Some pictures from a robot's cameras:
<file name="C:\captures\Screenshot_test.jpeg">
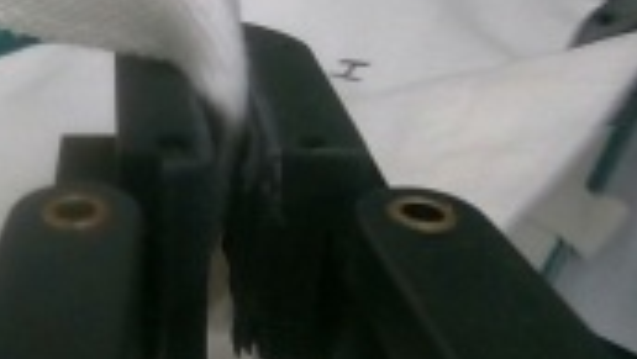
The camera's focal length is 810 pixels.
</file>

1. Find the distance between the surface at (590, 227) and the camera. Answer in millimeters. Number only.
303
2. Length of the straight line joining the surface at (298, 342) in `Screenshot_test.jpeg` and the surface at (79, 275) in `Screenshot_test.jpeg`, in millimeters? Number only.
32
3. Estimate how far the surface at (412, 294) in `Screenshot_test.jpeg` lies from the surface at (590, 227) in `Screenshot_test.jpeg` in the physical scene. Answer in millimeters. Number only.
246
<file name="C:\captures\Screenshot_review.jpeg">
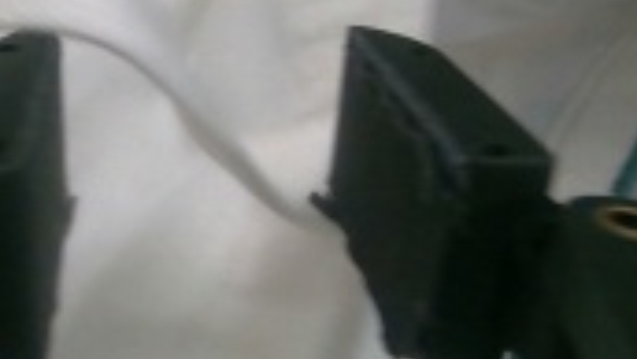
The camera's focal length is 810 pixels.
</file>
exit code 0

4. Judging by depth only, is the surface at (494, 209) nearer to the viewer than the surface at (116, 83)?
Yes.
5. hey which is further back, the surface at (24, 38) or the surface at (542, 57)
surface at (542, 57)
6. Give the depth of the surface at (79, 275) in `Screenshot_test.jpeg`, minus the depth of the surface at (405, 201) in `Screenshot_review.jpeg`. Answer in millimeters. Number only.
-25
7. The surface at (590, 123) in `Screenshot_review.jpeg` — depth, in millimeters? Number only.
335
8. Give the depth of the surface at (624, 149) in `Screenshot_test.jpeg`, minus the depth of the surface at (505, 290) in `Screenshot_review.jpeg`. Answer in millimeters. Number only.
248
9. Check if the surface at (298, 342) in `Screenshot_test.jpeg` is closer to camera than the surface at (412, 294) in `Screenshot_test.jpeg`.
No.
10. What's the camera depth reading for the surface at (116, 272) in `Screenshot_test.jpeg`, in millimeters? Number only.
71
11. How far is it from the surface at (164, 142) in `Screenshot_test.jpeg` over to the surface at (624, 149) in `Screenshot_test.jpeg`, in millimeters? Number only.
281
